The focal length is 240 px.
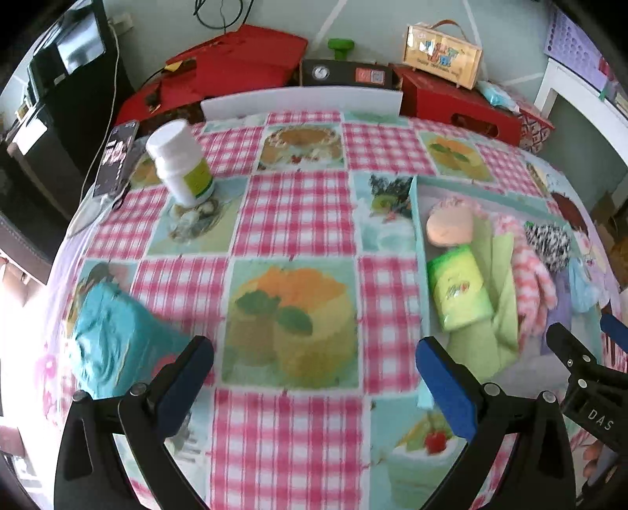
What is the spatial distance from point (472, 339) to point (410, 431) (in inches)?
3.54

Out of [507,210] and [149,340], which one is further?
[507,210]

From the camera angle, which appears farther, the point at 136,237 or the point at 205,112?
the point at 205,112

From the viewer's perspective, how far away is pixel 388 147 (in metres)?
0.302

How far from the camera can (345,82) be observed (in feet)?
1.137

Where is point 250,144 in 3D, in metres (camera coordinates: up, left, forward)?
(0.187, 0.093, 0.315)

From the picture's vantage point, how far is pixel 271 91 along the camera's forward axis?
36.0 cm

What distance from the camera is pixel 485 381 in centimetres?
14.1

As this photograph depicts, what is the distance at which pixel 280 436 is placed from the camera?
15.3cm

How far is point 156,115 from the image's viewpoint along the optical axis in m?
0.387

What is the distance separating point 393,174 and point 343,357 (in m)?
0.225

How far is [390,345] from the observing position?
0.600 feet

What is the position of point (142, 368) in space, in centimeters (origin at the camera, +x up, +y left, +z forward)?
(-6.1, 10.5, 11.2)

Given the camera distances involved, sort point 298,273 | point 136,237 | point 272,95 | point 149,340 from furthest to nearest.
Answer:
point 272,95
point 136,237
point 298,273
point 149,340

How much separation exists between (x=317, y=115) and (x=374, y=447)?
1.457 ft

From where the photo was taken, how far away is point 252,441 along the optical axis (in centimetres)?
15.0

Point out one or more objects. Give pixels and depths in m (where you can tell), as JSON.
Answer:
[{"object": "white pill bottle", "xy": [181, 163], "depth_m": 0.207}, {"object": "teal soft pack", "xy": [114, 337], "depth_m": 0.107}, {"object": "tray", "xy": [416, 220], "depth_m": 0.216}, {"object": "black phone", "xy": [116, 157]}]

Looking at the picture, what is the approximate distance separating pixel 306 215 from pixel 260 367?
155 millimetres
